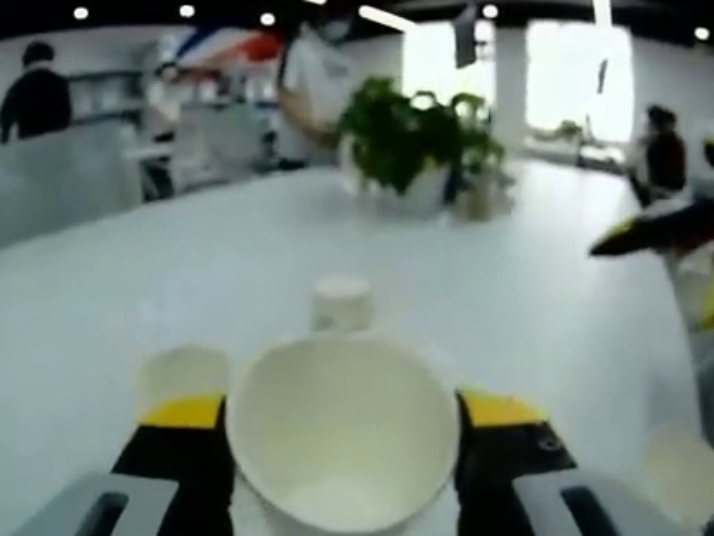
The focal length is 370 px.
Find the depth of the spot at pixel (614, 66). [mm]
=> ~3564 mm
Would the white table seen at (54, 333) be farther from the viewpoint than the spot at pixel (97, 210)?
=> no
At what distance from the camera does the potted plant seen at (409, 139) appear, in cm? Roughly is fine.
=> ~70 cm
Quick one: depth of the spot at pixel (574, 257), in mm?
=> ~589 mm
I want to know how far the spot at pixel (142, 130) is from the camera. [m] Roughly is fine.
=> ~4.06 m
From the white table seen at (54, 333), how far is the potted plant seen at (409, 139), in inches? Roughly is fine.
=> ~27 in
